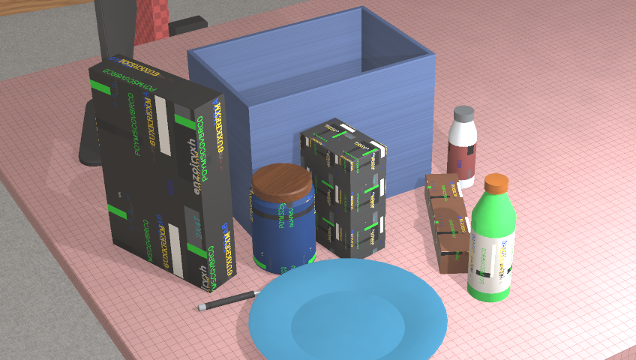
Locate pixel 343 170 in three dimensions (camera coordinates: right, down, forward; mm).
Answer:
(34, -12, 1536)

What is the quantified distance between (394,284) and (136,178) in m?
0.372

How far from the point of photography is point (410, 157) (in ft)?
5.685

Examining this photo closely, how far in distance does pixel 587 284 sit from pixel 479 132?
1.384 ft

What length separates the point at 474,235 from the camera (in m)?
1.494

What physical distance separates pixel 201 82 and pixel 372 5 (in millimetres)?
757

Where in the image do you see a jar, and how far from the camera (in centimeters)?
[283,217], 153.5 centimeters

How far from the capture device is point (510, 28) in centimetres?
224.3

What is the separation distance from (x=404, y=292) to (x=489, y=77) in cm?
65.8

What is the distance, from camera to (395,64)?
163.8 cm

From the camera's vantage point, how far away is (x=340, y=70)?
1839mm

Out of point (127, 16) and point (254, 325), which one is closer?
point (254, 325)

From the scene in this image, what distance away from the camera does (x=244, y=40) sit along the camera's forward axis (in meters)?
1.721

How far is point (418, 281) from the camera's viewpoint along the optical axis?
1545mm

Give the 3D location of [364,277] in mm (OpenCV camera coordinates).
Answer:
(62, 131, 1566)

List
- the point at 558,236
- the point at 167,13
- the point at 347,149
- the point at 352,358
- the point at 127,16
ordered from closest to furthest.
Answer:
the point at 352,358 → the point at 347,149 → the point at 558,236 → the point at 127,16 → the point at 167,13

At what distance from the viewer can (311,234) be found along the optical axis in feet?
5.175

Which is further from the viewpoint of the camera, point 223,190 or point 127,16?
point 127,16
